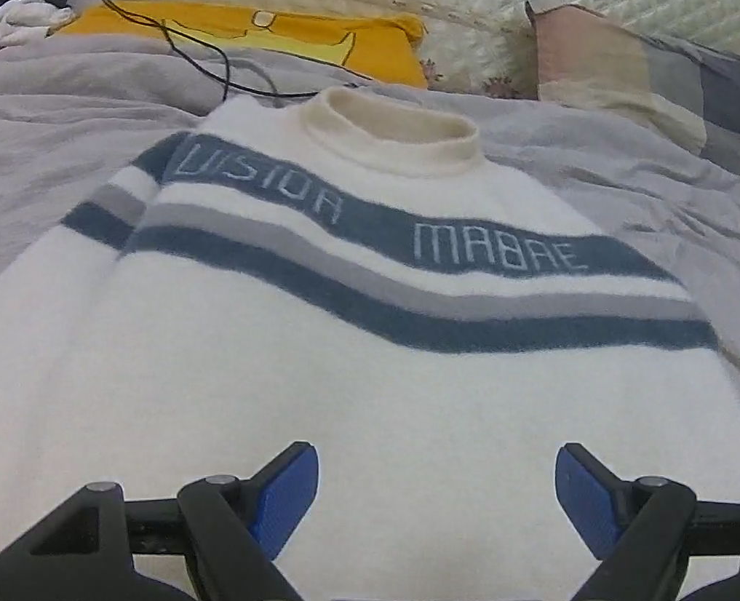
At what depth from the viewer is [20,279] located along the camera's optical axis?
12.15 inches

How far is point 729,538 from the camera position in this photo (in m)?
0.075

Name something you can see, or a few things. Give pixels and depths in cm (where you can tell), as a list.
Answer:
- cream collar (392, 132)
- yellow pillow (265, 34): 83.1 cm
- patchwork pillow (650, 81): 92.9 cm
- white sweater (265, 380)
- black cable (177, 45)

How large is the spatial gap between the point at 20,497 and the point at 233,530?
0.181 metres

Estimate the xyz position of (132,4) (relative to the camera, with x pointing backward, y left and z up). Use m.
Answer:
(-0.889, 0.489, 0.586)

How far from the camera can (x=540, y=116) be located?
75.4cm

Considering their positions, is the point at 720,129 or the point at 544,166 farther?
the point at 720,129

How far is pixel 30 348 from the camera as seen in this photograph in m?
0.262

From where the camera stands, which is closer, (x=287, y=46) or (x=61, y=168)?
(x=61, y=168)

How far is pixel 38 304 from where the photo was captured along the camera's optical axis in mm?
292

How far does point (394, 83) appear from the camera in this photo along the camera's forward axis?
2.431 feet

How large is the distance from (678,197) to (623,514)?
786 millimetres

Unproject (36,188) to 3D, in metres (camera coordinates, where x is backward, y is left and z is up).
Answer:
(-0.411, 0.300, 0.101)

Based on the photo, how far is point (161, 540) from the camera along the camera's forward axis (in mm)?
86

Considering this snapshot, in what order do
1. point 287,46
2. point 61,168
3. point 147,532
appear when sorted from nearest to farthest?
point 147,532, point 61,168, point 287,46

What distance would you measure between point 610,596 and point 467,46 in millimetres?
1169

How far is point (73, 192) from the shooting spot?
16.31 inches

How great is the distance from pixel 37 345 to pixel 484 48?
1.062 meters
